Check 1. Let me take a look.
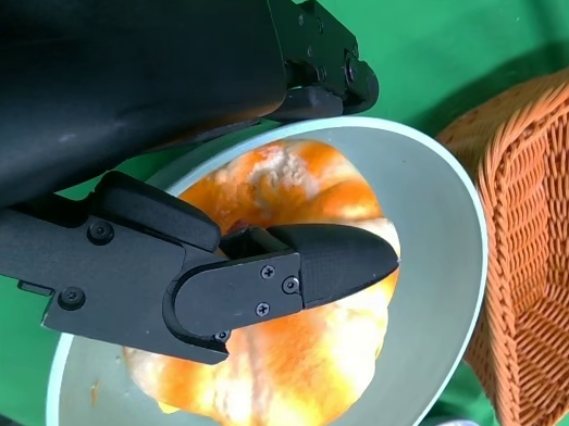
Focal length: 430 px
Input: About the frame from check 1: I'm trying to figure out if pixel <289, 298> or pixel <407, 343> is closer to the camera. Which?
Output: pixel <289, 298>
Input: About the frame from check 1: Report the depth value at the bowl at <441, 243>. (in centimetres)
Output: 23.8
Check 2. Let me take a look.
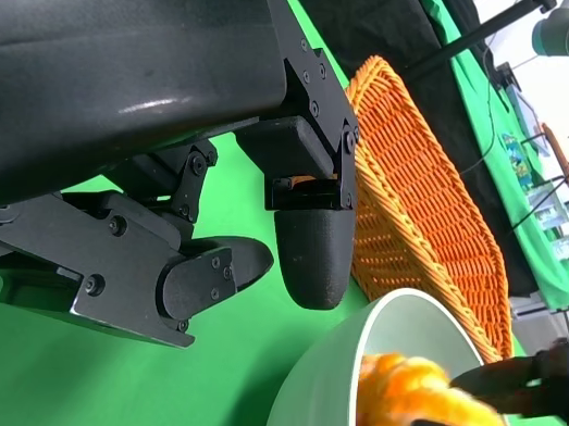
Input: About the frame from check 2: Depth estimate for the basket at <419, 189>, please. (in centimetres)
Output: 46.1
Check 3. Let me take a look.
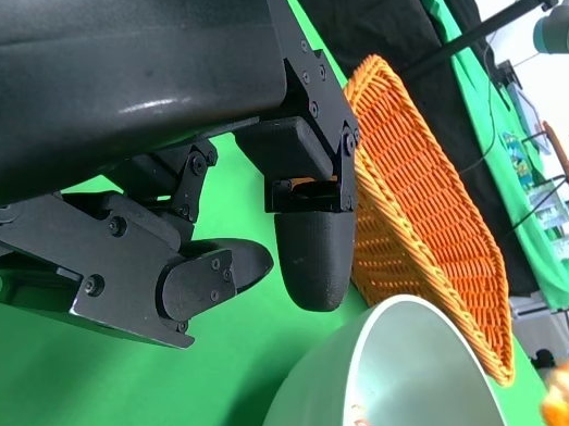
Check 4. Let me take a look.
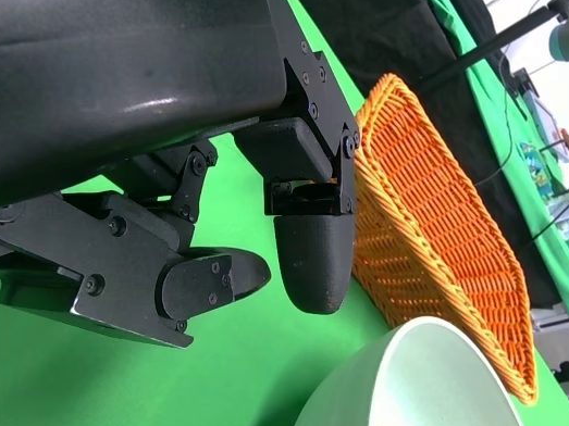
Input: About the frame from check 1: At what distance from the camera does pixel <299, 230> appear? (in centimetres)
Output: 13.0
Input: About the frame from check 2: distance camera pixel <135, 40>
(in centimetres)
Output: 6.8
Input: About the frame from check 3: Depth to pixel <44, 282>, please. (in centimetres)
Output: 7.9
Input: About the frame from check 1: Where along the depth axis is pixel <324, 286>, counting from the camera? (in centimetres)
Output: 12.9
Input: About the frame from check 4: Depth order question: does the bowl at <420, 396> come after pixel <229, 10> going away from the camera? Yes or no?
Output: yes
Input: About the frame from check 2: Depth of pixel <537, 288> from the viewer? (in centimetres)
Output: 89.2
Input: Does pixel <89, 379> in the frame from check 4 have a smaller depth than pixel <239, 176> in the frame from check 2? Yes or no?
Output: yes
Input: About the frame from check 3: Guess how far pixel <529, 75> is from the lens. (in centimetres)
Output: 155.4
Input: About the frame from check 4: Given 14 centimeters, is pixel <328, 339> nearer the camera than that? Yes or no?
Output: no
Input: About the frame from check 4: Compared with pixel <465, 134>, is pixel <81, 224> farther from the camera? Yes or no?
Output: no
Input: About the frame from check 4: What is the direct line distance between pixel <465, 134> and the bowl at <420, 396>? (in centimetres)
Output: 63.1
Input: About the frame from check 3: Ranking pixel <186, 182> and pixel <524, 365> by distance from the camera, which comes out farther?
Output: pixel <524, 365>
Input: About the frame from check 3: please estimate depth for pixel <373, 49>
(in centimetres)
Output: 78.2
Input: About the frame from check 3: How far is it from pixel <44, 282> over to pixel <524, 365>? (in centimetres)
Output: 74.2
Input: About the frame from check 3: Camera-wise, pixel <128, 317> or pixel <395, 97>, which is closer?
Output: pixel <128, 317>
